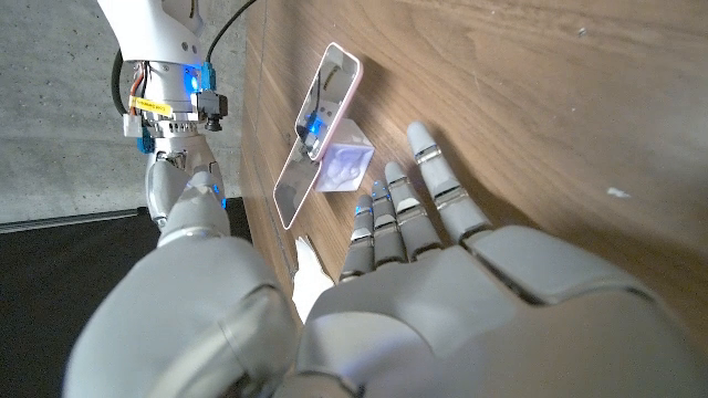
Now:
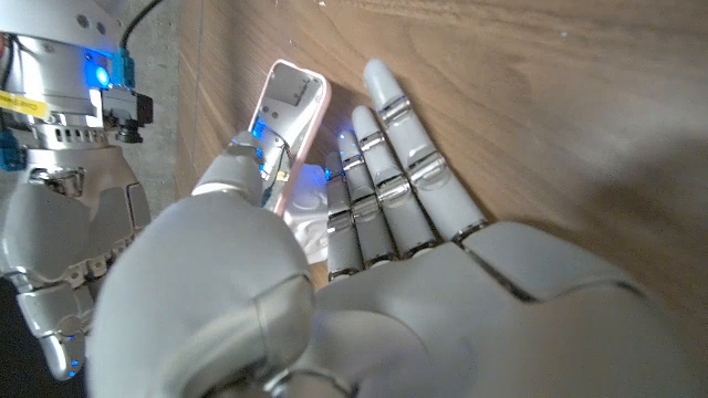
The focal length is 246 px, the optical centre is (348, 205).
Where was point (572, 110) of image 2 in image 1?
[495, 60]
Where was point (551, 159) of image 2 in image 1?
[484, 94]
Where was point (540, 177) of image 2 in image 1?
[478, 106]
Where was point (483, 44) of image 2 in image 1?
[452, 21]
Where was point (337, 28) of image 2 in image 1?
[367, 13]
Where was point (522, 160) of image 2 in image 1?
[469, 97]
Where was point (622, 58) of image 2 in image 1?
[519, 26]
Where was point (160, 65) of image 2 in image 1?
[232, 51]
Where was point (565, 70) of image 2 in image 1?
[493, 35]
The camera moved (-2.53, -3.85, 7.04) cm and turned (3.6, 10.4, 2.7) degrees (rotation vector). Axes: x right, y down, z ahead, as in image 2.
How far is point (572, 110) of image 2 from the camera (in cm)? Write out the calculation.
Same point in image 1: (495, 60)
Lens distortion: small, but non-square pixels can throw off triangulation
Depth ≈ 8.6 cm
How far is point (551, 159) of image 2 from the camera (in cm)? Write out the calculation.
Same point in image 1: (484, 94)
Lens distortion: small, but non-square pixels can throw off triangulation
Depth ≈ 9.1 cm
